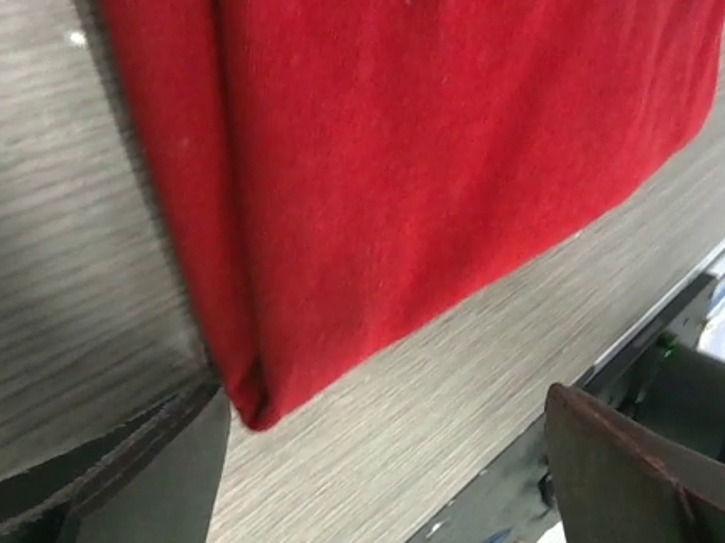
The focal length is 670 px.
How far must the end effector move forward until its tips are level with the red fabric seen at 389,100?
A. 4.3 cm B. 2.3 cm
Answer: A
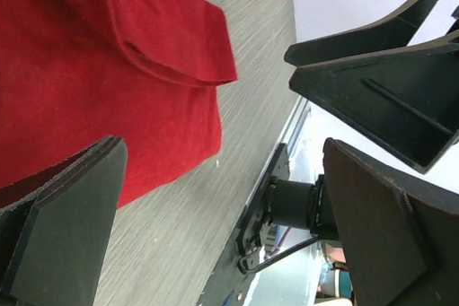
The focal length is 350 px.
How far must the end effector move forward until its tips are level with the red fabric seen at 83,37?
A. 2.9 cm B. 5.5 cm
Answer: B
